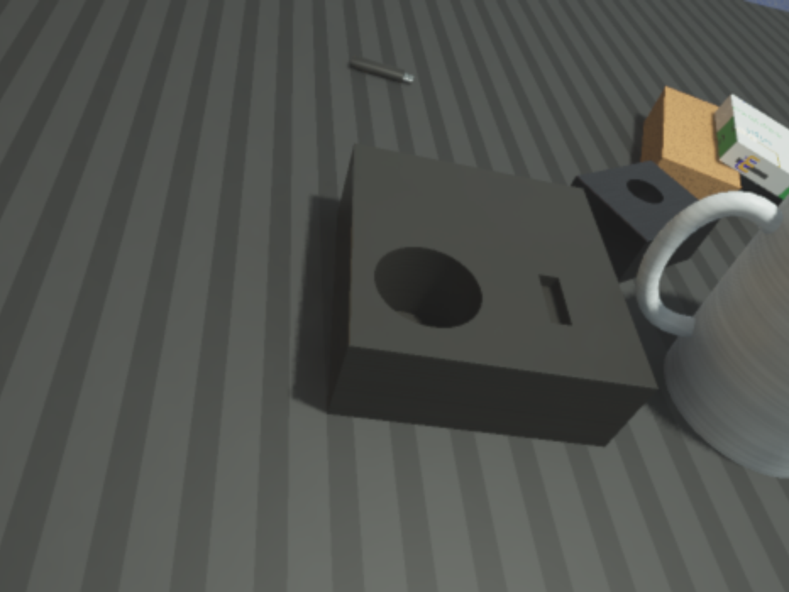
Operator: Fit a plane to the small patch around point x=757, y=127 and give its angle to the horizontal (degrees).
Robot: 10°
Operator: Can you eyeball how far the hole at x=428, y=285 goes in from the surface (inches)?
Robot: 1.6 inches
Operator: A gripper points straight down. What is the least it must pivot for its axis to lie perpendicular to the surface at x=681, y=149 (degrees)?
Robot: 0°
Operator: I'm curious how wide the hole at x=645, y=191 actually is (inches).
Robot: 0.9 inches
